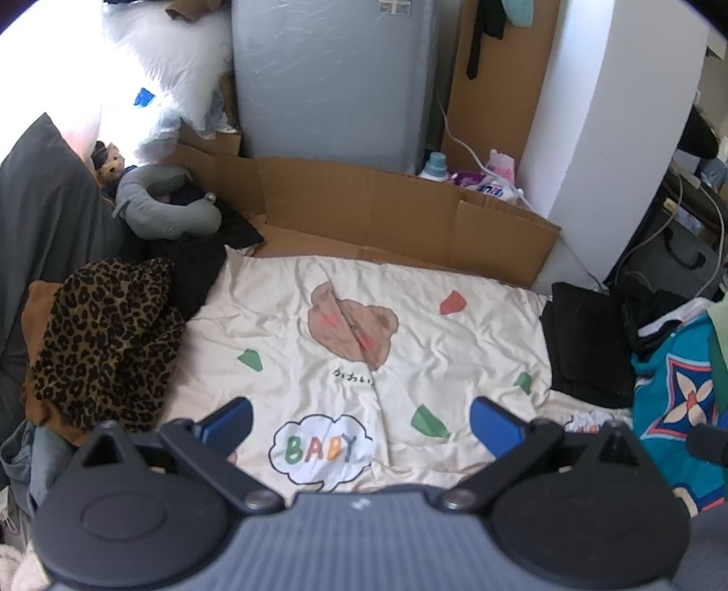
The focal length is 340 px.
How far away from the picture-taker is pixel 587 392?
55.0 cm

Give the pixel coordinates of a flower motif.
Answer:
(691, 408)

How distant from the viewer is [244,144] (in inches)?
30.18

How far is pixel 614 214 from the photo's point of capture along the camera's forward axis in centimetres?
57.2

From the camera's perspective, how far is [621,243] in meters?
0.613

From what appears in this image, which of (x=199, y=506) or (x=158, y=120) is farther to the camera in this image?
(x=158, y=120)

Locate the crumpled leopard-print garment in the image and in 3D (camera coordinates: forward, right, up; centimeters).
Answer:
(105,337), at (43.4, -43.3, -4.5)

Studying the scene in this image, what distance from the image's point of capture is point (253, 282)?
2.329 ft

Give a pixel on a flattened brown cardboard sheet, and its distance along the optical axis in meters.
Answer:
(387, 205), 0.749 meters

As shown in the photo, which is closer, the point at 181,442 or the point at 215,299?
the point at 181,442

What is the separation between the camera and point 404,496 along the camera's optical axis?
5.8cm

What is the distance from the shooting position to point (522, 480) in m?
0.065

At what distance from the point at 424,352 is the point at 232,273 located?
44.8cm

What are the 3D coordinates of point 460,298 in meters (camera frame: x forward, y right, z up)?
(0.724, 0.215, 0.025)

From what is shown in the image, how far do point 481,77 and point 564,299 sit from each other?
0.651 m

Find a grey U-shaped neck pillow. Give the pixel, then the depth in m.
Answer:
(164, 209), 0.618 m

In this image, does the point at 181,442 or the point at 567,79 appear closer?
the point at 181,442

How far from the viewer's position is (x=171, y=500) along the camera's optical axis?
0.163 ft

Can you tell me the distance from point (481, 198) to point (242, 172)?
60.1cm

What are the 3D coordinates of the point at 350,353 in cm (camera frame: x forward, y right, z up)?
(61.6, -2.5, -8.1)

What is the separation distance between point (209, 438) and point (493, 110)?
1038 millimetres

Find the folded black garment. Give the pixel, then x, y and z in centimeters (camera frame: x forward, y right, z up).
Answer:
(587, 341), at (61.0, 48.9, -6.9)
